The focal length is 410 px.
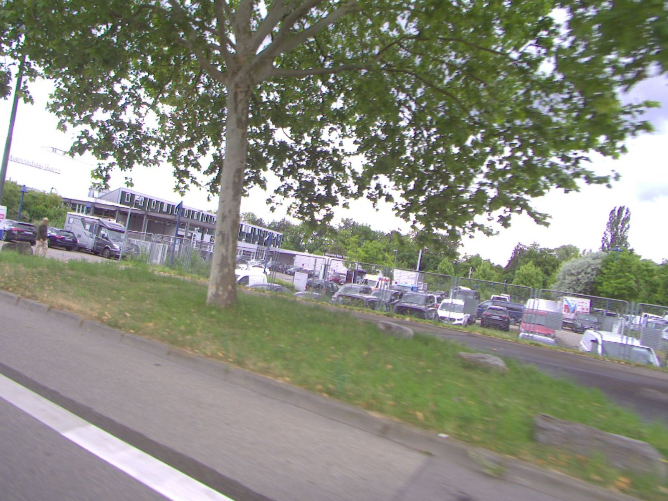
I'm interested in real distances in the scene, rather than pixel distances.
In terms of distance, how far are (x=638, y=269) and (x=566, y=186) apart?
125 ft

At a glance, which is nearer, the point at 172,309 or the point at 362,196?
the point at 172,309

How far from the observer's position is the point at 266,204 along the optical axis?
12.3 m

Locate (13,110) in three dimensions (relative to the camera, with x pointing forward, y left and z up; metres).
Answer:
(10.33, 8.34, 3.50)

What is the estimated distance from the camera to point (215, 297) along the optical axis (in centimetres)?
806

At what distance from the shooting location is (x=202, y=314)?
24.2 ft

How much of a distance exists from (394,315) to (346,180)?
4.69 metres

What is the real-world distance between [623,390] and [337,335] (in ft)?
16.8

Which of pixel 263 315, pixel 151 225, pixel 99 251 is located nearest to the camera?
pixel 263 315

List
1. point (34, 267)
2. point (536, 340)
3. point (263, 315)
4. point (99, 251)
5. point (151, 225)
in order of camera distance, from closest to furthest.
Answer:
point (263, 315), point (34, 267), point (536, 340), point (99, 251), point (151, 225)

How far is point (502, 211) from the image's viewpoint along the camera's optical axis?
930 cm

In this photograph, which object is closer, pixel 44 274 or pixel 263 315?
pixel 263 315

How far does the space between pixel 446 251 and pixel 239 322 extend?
542 cm

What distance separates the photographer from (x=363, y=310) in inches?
574

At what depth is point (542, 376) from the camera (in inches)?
268

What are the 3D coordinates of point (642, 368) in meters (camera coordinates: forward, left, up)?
(11.01, -7.90, -2.91)

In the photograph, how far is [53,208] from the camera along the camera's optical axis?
39.9m

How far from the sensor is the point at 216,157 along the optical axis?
43.7 ft

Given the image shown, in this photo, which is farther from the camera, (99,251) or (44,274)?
(99,251)

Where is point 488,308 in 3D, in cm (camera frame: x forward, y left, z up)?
(1386, -507, -184)

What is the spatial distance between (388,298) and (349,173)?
4.91 m

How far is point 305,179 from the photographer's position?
13.0m

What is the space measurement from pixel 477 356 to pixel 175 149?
10.7 meters
